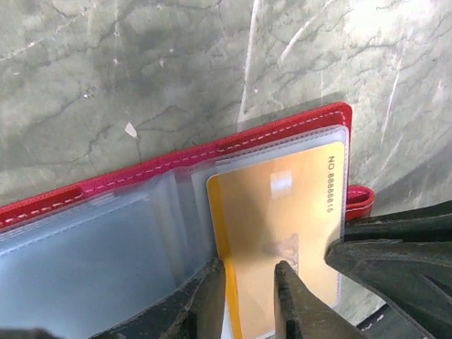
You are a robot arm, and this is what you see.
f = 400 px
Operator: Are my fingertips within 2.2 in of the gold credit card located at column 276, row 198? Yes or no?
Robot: yes
